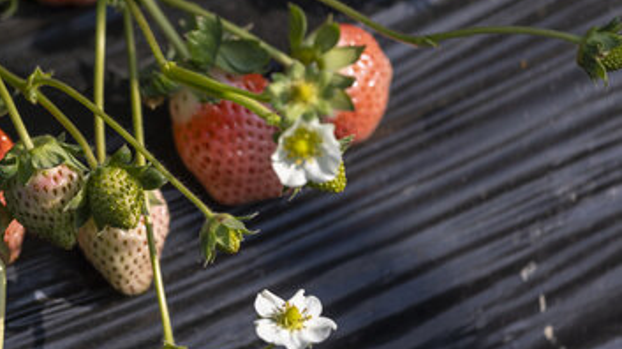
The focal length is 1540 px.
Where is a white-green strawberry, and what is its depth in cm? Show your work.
Location: (127, 249)
Opposite edges: (101, 274), (168, 207)
Apparent span = √((168 - 101)² + (274 - 207)²) = 95 px
True span ≈ 2.7 cm
Distance from the camera = focal length × true span / apparent span = 1540 × 2.7 / 95 = 43.8 cm
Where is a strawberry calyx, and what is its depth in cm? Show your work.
Location: (117, 193)
Opposite edges: (78, 228), (150, 166)
Apparent span = √((150 - 78)² + (228 - 166)²) = 95 px
True span ≈ 2.4 cm
Distance from the camera = focal length × true span / apparent span = 1540 × 2.4 / 95 = 38.9 cm
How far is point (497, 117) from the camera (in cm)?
48.5
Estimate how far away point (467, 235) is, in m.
0.474
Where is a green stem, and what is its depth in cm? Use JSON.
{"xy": [362, 16], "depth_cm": 41.7}
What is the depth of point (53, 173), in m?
0.400
